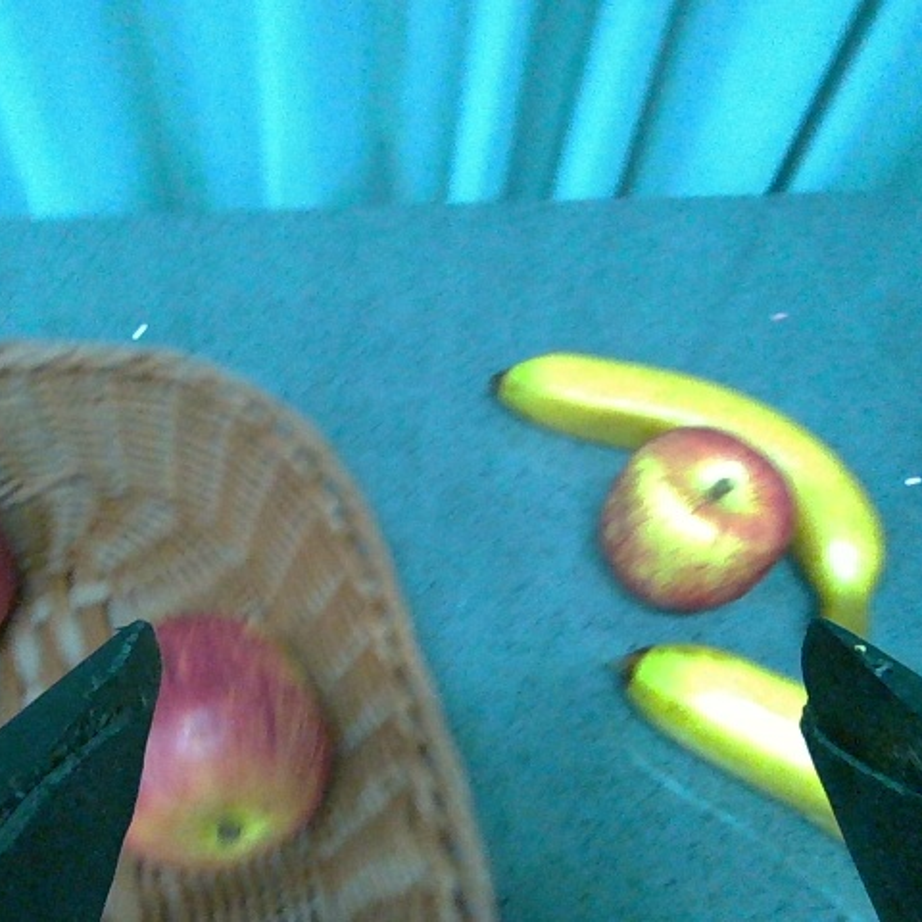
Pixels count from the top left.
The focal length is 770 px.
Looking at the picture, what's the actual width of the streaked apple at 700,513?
For the streaked apple at 700,513, the width is 7.4 centimetres.
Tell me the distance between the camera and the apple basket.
The distance between the camera and the apple basket comes out to 31.9 centimetres.
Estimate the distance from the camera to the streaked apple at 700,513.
The streaked apple at 700,513 lies at roughly 27.9 centimetres from the camera.
